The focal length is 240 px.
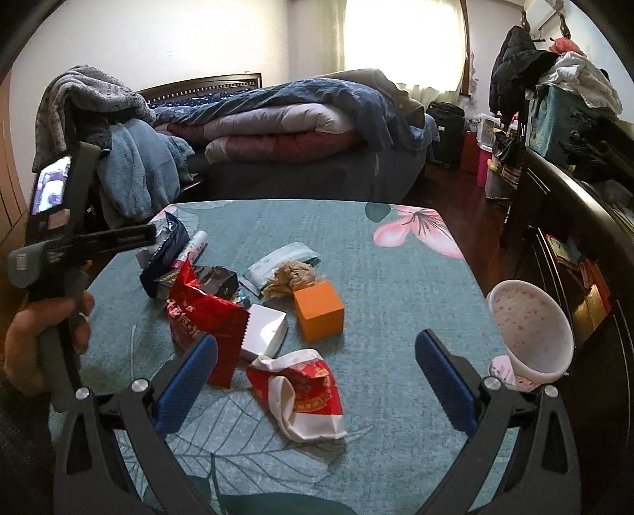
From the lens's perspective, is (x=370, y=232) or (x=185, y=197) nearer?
(x=370, y=232)

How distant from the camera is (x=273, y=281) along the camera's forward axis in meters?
0.236

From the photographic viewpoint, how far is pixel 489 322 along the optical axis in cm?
21.1

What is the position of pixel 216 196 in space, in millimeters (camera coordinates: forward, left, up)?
(858, 392, 257)

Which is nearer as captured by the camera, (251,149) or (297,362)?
(297,362)

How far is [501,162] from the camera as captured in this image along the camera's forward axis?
1230mm

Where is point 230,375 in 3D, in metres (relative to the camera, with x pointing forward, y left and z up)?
(0.172, 0.071, -0.091)

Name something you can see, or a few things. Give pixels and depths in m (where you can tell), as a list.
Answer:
- teal leaf-patterned tablecloth [396, 285]: 0.264 m
- torn red-and-white wrapper [305, 392]: 0.146 m
- speckled white bin [531, 329]
- small white box [264, 331]: 0.200 m
- red foil snack bag [202, 321]: 0.164 m

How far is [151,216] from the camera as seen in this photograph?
618 millimetres

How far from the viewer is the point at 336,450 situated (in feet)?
0.443

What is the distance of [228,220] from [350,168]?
36.2 cm

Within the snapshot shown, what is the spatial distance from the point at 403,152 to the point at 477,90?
223.7 centimetres

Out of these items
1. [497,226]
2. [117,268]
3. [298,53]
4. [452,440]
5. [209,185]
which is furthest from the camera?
[298,53]

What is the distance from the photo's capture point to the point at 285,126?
58.3 centimetres

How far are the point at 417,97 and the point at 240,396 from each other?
319.8cm

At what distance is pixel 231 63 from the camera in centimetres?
193.8

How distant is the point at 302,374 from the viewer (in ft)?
0.482

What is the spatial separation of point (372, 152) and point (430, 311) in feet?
1.661
